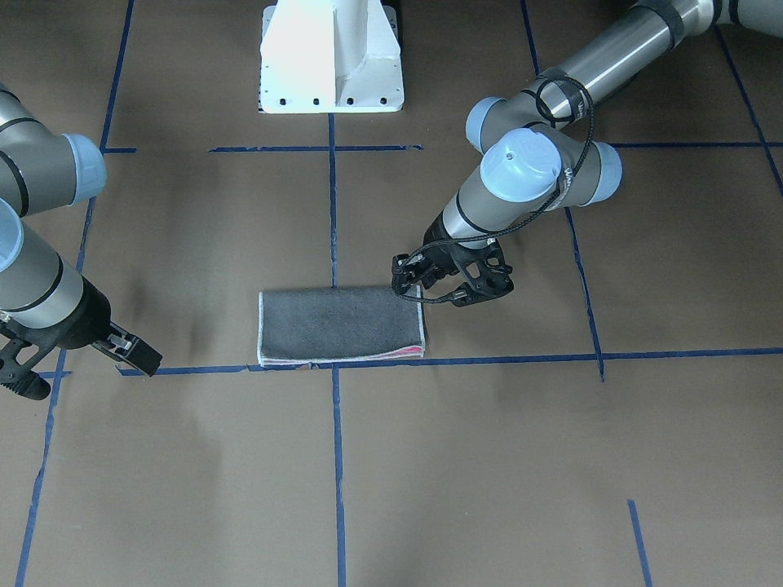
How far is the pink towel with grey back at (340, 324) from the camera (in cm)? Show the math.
Edge pixels: (257, 328), (422, 321)
Physical size ≈ 24.9 cm
Size in pixels = √((422 - 257)² + (328 - 321)²) = 165 px
Focal length ≈ 560 px
Distance from the camera = focal length × physical size / size in pixels = 560 × 24.9 / 165 = 84.5 cm
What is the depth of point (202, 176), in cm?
96.1
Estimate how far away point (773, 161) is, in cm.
102.7
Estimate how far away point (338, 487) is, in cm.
76.5
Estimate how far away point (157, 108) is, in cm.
101.5
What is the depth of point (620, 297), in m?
0.899
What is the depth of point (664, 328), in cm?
88.3
